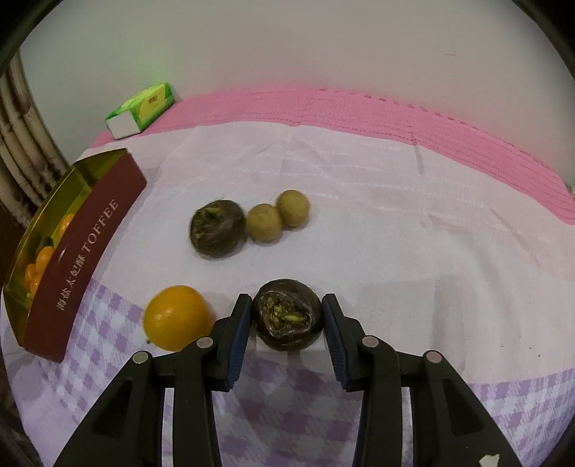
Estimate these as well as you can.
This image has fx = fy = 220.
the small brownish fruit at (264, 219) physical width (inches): 0.9
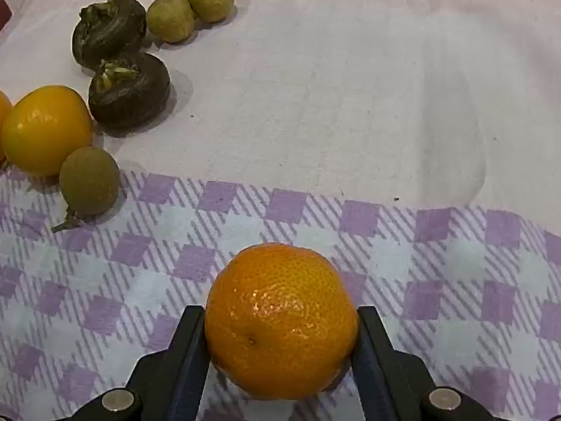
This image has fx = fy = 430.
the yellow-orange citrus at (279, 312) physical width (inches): 1.5
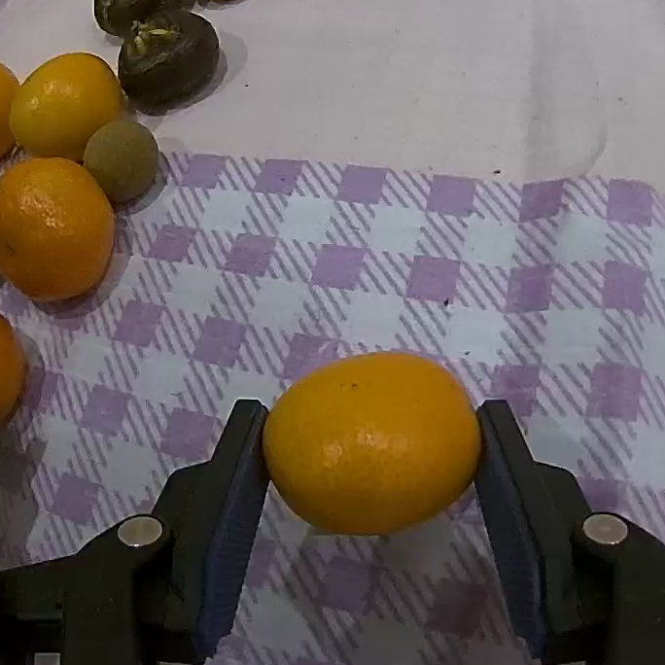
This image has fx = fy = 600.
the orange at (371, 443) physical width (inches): 1.5
